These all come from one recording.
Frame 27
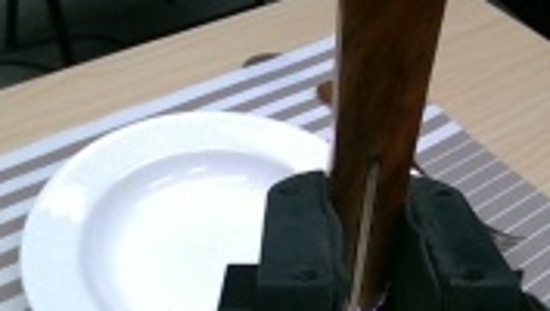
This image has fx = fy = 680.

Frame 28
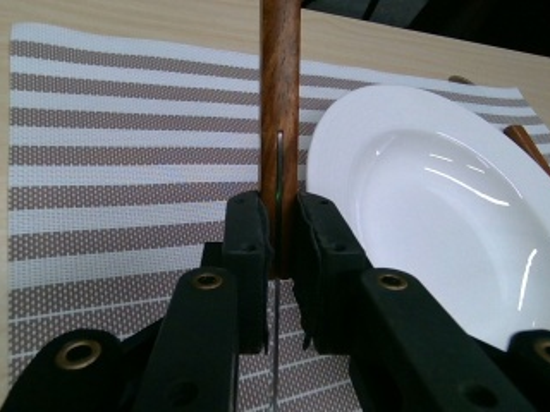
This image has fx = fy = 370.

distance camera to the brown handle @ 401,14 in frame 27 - 7.1 cm
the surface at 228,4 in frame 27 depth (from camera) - 176.9 cm
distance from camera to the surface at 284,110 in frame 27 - 51.6 cm
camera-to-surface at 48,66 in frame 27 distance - 158.0 cm
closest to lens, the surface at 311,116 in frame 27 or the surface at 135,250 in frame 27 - the surface at 135,250 in frame 27
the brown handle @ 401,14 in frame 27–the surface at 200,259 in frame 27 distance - 34.2 cm
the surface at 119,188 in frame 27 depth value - 41.4 cm
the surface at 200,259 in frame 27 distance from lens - 40.0 cm
